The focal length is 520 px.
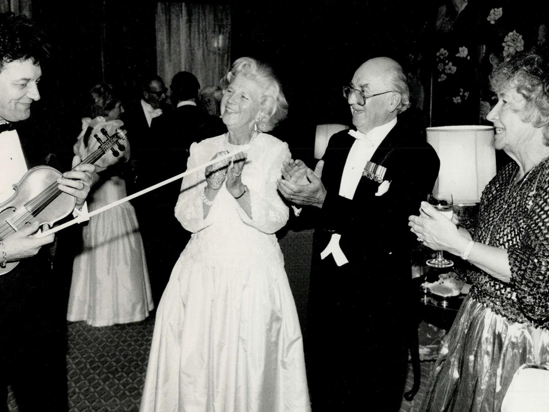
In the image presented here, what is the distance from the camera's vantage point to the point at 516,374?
1.26m

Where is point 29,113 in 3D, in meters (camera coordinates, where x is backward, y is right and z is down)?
(-1.95, -0.92, -0.35)

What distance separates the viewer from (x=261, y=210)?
2266 millimetres

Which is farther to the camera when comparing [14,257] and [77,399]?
[77,399]

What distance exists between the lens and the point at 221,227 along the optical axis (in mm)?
2322

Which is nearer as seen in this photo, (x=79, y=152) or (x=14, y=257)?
(x=14, y=257)

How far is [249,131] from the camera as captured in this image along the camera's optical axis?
2379 millimetres

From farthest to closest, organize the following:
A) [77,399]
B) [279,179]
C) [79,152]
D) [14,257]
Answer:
[79,152] > [77,399] > [279,179] > [14,257]

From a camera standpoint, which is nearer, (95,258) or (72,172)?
(72,172)

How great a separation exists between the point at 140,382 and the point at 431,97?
140 inches

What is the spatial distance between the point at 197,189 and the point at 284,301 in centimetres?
64

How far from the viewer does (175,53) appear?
8.93 metres

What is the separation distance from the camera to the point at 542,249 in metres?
1.60

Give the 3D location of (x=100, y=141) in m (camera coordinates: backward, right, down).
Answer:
(-1.98, -0.66, -0.24)

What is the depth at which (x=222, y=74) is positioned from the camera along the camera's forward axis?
9.15 metres

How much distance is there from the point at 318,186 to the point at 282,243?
213 centimetres

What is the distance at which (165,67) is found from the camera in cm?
888

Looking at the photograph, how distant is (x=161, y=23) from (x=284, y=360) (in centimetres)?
776

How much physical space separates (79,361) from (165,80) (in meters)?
6.30

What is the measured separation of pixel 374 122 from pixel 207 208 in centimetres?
87

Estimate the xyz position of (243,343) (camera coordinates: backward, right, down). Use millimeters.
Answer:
(-2287, -137, 606)

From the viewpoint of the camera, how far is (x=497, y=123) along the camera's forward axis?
1.85 meters

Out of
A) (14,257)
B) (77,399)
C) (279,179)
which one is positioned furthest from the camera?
(77,399)
